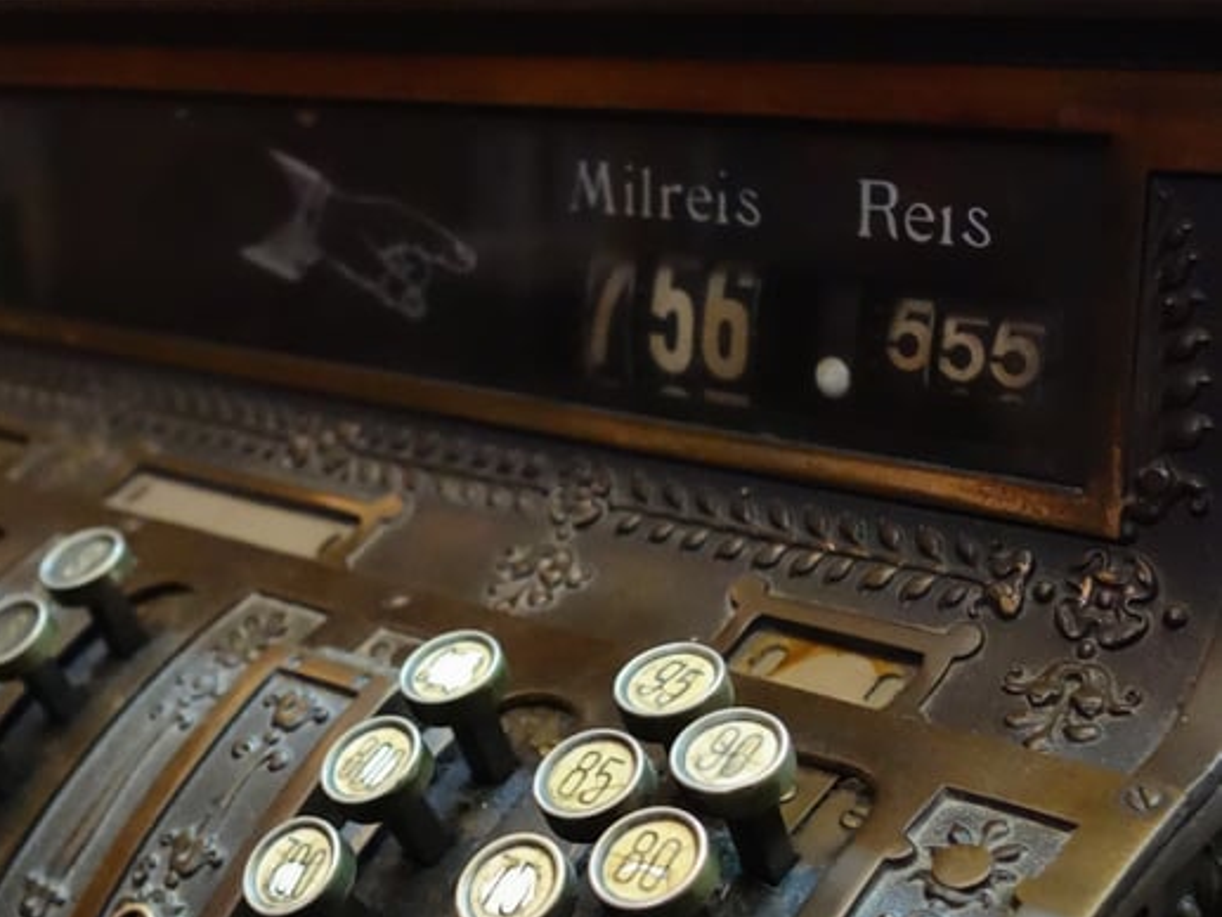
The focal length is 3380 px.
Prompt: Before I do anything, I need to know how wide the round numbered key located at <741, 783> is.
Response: 1.7 cm

